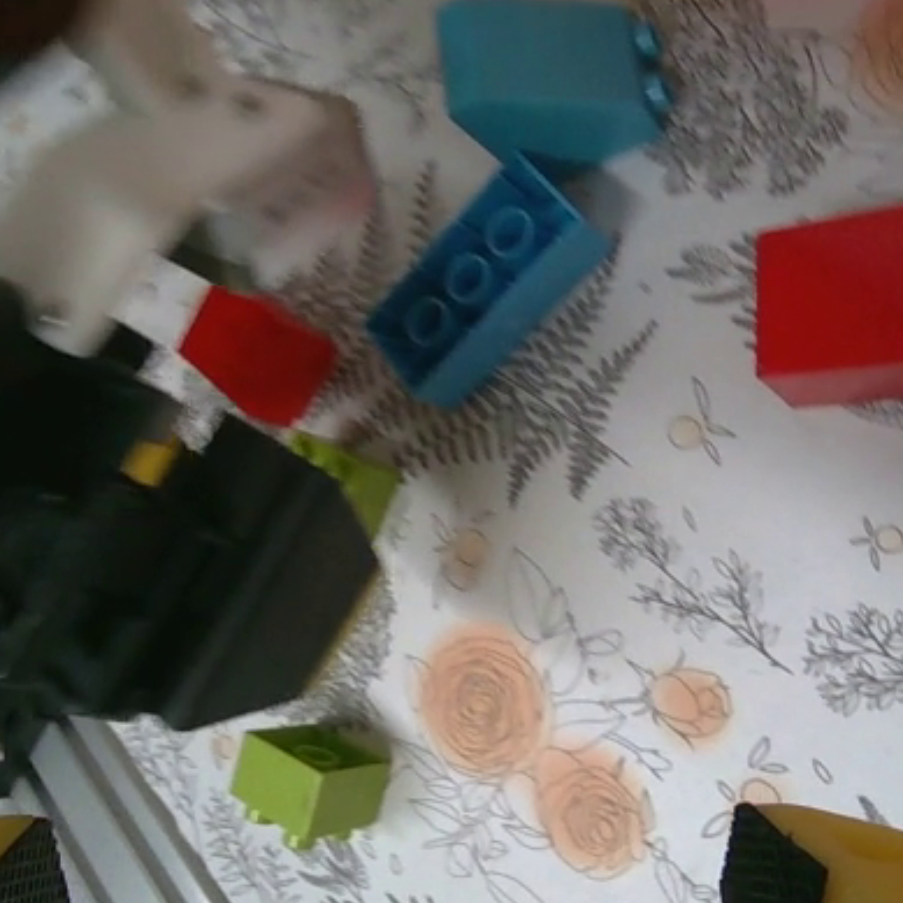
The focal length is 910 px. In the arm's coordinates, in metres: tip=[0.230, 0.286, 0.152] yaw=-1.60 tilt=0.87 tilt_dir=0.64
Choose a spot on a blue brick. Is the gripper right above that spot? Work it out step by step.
Blue brick: at (518, 251)
Going straight down, the gripper lands at: (760, 762)
Offset right in the picture ≈ -0.041 m
Offset up in the picture ≈ 0.129 m
Picture right, in the arm's axes = (cos(yaw), sin(yaw)) = (cos(-1.60), sin(-1.60)) = (-0.029, -1.000)
Picture up, in the arm's axes = (-sin(yaw), cos(yaw)) = (1.000, -0.029)
Move = offset right × picture right + offset up × picture up = -0.041 × (-0.029, -1.000) + 0.129 × (1.000, -0.029) = (0.130, 0.037) m
Target = tip + move = (0.230, 0.286) + (0.130, 0.037) = (0.360, 0.323) m
Distance to move = √(0.130² + 0.037²) = 0.135 m
Lined up (within 0.02 m)? 0.135 ≥ 0.02, so no
